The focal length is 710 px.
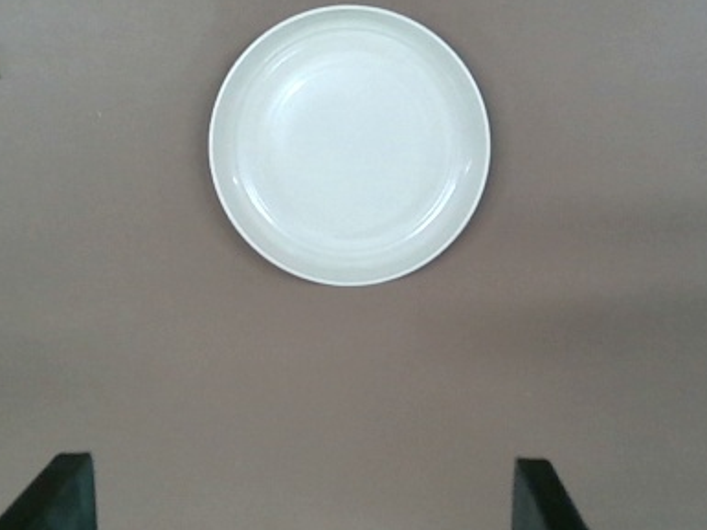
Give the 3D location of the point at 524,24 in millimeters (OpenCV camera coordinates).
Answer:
(122, -172, 496)

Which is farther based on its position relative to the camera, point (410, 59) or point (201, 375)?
point (201, 375)

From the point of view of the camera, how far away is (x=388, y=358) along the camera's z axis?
561 mm

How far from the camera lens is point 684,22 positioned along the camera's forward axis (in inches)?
19.49

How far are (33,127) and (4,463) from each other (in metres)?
0.28

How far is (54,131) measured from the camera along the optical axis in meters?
0.52

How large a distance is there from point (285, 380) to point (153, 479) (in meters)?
0.14

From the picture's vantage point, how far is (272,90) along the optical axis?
503mm

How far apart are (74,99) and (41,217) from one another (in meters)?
0.09

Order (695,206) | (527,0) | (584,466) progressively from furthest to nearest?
1. (584,466)
2. (695,206)
3. (527,0)

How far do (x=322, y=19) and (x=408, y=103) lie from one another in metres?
0.09

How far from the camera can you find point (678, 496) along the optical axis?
588 millimetres

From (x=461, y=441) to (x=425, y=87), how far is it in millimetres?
281

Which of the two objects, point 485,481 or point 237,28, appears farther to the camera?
point 485,481

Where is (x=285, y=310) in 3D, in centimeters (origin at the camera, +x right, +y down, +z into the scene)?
(-5.2, 3.5, 55.2)

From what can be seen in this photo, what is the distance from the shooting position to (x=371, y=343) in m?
0.56

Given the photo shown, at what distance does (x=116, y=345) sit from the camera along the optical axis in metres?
0.56

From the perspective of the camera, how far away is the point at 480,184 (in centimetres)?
50.4

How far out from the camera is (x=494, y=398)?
56.8 cm

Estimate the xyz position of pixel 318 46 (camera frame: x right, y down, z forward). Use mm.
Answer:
(-25, -155, 494)

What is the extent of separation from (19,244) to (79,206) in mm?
57

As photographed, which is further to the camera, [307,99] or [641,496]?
[641,496]

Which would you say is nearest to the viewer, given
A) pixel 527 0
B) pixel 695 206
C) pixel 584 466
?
pixel 527 0
